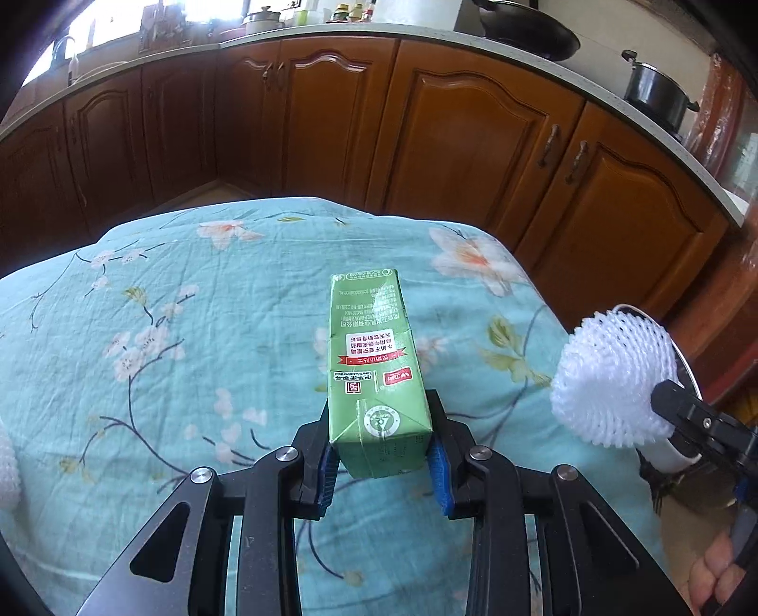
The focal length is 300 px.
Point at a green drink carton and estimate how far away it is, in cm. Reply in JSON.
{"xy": [380, 422], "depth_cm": 8.5}
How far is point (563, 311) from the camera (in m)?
0.663
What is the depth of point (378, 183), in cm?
74.4
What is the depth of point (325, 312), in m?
0.168
